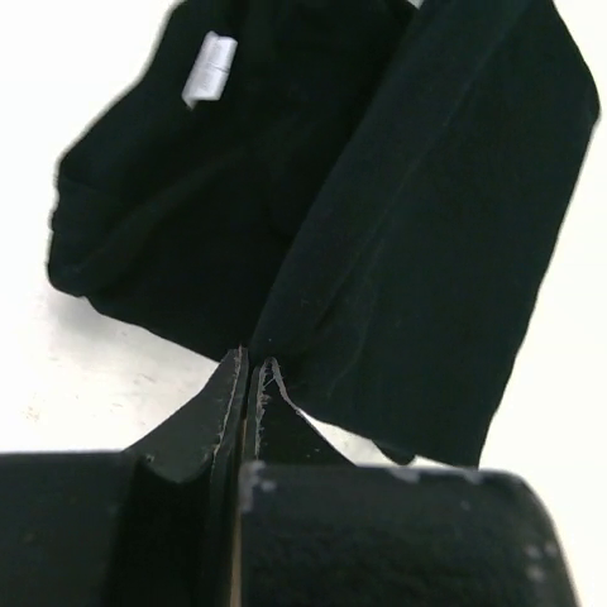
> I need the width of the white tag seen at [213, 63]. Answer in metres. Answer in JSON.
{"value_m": 0.016}
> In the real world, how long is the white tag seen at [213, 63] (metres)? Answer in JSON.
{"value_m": 0.034}
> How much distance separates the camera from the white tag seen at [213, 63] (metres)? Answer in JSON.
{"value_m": 0.242}
